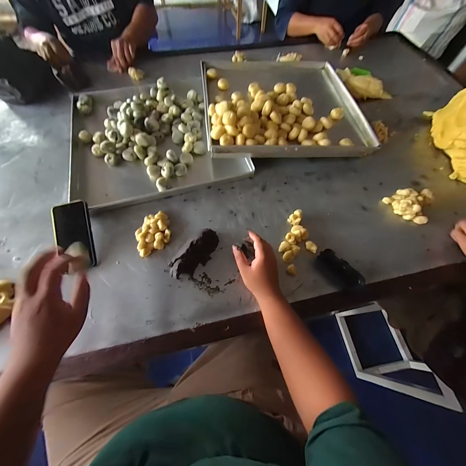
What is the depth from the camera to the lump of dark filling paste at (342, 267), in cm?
47.9
